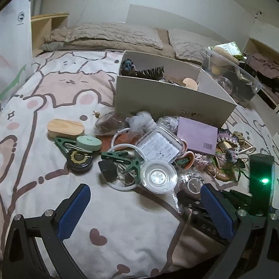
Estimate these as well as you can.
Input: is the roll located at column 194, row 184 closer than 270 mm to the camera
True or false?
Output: True.
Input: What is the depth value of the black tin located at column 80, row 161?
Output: Roughly 208 mm.
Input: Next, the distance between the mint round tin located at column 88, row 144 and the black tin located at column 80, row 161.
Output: Roughly 34 mm.
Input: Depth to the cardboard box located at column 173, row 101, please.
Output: Roughly 270 mm.
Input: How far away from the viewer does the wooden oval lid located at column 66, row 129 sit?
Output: Roughly 238 mm.
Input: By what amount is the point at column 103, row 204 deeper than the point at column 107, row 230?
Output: Roughly 28 mm.
